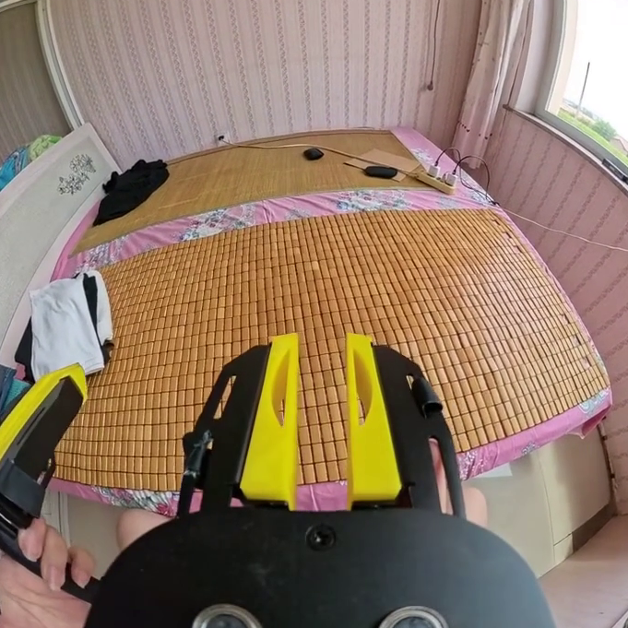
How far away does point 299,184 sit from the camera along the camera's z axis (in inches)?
43.28

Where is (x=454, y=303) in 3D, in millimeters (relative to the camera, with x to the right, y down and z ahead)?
(397, -34, 672)

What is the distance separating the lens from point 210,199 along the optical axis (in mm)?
1098

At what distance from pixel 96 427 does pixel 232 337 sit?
474 millimetres

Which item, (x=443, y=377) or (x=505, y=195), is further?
(x=505, y=195)

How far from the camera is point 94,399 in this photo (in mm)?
566

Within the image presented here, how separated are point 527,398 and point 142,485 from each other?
95.6cm

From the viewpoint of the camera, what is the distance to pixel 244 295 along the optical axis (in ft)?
2.427

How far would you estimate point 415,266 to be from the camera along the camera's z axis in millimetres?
762

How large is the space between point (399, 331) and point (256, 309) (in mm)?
386

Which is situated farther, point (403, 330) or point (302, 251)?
point (302, 251)

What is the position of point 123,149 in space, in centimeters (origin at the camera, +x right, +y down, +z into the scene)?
(-139.1, -122.6, 139.5)

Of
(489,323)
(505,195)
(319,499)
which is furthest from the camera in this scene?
(505,195)

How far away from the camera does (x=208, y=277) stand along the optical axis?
0.797 m

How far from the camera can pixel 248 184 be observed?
1.145 meters

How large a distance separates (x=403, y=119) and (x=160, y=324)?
2.003 metres

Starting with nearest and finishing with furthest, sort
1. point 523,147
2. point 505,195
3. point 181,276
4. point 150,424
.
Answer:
point 150,424 < point 181,276 < point 523,147 < point 505,195

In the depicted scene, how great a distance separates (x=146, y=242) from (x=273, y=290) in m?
0.687

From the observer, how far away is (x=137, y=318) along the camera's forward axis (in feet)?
2.365

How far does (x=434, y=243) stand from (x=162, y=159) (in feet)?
6.272

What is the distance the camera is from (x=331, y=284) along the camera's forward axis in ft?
2.427

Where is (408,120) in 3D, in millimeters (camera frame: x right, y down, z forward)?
(676, -1440, 1544)
